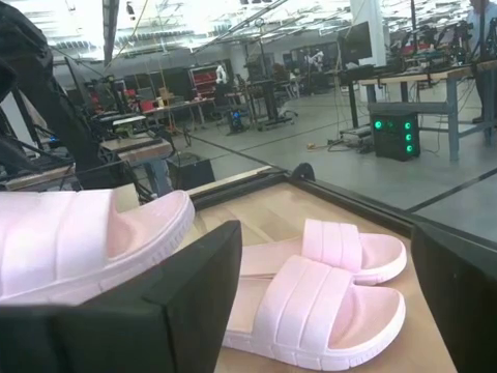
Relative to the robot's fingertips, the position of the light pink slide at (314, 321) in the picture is lower.
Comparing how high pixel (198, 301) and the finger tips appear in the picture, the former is lower.
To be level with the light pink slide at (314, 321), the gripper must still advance 13.7 cm.
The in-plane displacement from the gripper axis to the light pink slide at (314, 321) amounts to 0.3 cm to the right and 15.9 cm down.
